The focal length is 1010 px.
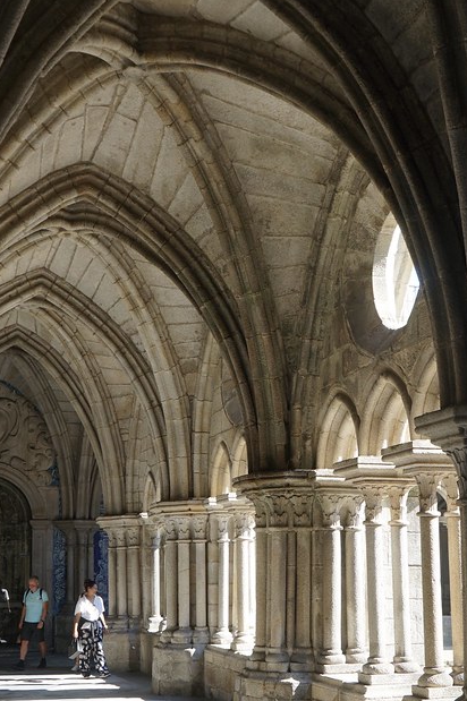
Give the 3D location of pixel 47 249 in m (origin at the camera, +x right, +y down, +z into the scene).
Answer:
(-2.01, -1.08, 11.03)

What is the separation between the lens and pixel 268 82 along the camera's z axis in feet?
21.7

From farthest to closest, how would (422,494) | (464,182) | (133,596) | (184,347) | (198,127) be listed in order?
1. (133,596)
2. (184,347)
3. (198,127)
4. (422,494)
5. (464,182)

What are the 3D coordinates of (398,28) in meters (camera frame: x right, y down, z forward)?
(0.88, -1.71, 5.50)

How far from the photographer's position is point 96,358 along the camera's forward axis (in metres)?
13.3

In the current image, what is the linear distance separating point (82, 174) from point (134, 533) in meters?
6.30

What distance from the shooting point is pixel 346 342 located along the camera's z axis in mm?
7838

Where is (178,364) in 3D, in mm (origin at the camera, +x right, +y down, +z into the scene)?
(-589, 149, 10833)

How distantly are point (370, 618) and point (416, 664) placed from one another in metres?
0.47

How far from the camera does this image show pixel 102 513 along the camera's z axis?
1378cm

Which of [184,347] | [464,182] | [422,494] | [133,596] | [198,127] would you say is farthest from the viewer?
[133,596]

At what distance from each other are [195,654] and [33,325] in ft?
18.3

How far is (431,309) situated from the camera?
17.6 ft

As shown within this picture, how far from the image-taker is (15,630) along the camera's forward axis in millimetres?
17814

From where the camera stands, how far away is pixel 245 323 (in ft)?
27.4

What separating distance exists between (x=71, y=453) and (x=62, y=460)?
0.65 feet

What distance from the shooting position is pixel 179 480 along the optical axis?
1095cm

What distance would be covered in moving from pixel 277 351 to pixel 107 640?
6.69 m

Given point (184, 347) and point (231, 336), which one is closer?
point (231, 336)

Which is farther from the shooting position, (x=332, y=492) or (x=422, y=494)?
(x=332, y=492)

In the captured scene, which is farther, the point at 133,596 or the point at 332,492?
the point at 133,596

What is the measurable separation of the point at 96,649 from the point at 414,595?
5878 mm

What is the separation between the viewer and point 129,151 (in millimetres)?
8328
